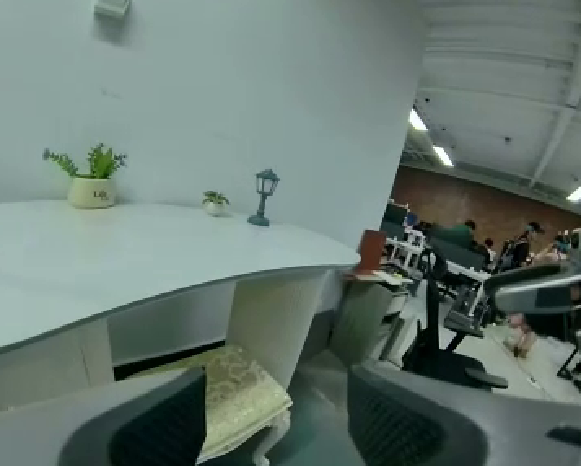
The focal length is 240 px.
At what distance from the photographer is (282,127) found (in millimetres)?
1036

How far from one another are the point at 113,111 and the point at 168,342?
91.9cm

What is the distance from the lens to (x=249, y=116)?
91.3 cm

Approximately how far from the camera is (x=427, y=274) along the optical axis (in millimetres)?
1223

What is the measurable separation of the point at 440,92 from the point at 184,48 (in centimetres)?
329.8

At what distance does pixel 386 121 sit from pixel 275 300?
59.09 inches

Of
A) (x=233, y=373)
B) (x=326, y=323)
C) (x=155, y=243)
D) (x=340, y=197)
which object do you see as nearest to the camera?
(x=155, y=243)

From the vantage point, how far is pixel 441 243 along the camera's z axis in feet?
10.747

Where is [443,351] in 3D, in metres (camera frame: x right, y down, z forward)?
(1.061, 0.799, 1.429)

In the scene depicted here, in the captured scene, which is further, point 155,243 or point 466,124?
point 466,124

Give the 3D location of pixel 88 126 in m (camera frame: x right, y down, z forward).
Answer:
(-0.576, -0.317, 0.561)

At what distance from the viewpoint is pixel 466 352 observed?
226.6cm

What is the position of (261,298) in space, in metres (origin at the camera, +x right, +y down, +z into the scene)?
(-0.086, 0.193, 0.698)

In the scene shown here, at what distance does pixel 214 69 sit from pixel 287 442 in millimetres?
1425

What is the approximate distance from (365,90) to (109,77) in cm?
129.7

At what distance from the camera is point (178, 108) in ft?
2.381

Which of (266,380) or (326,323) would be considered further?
(326,323)

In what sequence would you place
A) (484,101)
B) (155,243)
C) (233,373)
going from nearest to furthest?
(155,243)
(233,373)
(484,101)

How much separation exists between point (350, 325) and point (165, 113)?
1.800 metres

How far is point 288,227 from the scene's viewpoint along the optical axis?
0.966 meters

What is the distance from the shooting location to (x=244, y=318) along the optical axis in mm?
740

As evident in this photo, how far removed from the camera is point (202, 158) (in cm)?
84.4
